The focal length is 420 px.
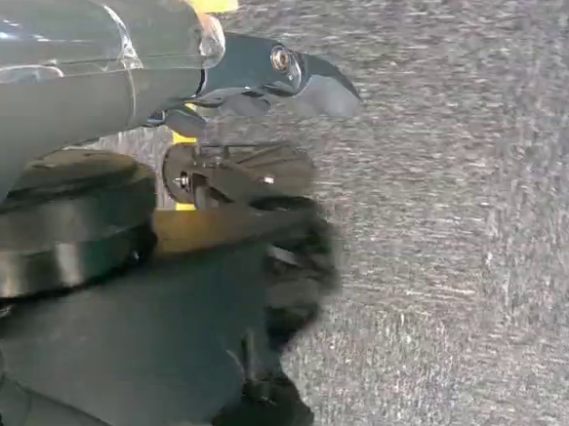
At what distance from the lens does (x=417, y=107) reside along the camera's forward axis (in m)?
0.551

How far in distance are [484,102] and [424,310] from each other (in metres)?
0.299

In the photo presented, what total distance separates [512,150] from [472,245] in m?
0.136

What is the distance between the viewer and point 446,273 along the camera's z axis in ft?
1.959

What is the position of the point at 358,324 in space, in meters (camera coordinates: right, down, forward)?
(0.112, 0.169, 0.638)

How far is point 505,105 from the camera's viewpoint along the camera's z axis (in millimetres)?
539

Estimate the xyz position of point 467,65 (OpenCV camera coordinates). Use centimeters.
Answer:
(23.1, -18.8, 53.5)

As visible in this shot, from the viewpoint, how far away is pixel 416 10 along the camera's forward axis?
527mm

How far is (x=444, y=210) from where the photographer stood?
576 millimetres

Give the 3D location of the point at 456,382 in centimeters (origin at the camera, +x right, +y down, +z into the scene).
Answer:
(25.7, 25.4, 63.1)

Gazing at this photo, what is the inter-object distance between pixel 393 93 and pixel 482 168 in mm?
155

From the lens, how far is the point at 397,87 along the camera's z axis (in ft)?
1.804

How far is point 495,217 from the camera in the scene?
574mm

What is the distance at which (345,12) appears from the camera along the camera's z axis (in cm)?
54.2

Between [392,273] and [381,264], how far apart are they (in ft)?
0.071

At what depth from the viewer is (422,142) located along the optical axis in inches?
22.06

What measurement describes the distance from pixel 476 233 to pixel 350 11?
0.341 meters

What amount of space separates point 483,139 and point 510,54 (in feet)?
0.355
